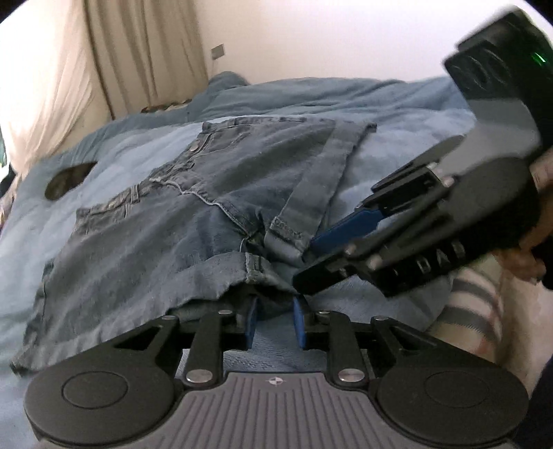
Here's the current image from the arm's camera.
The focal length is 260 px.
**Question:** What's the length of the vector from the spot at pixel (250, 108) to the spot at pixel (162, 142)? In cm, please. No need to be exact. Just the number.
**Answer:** 58

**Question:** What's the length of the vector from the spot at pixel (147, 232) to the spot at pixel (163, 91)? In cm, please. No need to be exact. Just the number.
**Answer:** 164

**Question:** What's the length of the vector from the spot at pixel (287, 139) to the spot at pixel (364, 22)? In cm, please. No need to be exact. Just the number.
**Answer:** 83

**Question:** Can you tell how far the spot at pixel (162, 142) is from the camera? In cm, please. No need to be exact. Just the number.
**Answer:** 58

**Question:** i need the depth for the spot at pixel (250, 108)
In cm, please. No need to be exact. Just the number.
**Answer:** 103

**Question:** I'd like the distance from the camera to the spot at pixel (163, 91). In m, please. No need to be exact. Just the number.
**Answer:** 1.42

